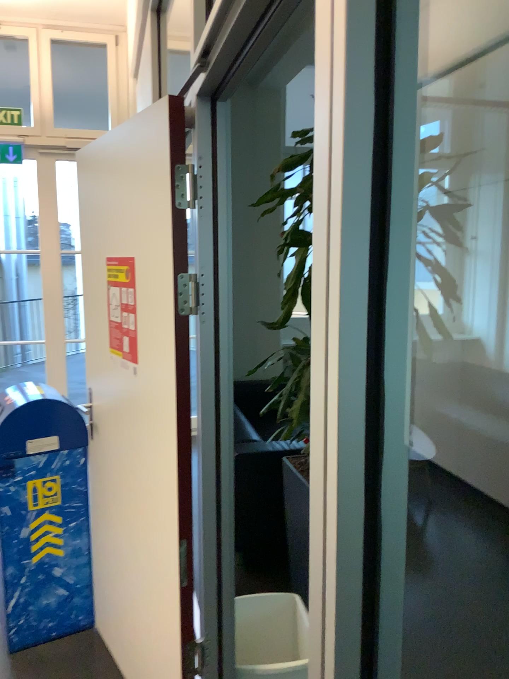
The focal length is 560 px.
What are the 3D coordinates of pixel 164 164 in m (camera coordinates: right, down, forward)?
(-0.25, -0.48, 1.60)

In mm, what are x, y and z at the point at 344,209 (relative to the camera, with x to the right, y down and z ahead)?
(99, -133, 610)

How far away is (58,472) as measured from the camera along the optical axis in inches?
94.1

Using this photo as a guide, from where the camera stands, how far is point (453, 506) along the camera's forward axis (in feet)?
12.3

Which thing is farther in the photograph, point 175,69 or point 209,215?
point 175,69

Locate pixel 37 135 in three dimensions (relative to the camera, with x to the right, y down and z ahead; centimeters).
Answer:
(-178, -162, 464)

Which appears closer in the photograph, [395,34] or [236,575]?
[395,34]

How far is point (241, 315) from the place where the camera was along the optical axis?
4816 millimetres

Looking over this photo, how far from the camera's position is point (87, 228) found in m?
2.20

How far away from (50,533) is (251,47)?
2.09 meters

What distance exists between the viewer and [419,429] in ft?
11.1

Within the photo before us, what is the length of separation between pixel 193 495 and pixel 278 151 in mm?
3354

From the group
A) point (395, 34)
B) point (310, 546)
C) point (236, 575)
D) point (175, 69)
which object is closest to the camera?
point (395, 34)

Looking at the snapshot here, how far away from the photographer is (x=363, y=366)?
0.63 m

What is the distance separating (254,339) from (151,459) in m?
3.04

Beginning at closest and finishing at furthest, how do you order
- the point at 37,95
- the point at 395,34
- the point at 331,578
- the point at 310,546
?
the point at 395,34 < the point at 331,578 < the point at 310,546 < the point at 37,95

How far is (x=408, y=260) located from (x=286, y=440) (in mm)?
2142

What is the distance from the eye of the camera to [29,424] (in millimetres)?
2318

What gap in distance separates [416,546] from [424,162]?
213 centimetres

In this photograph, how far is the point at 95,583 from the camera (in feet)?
8.04

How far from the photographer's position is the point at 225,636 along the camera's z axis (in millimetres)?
1781

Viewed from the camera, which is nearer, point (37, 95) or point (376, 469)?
point (376, 469)

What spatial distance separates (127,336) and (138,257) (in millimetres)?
272
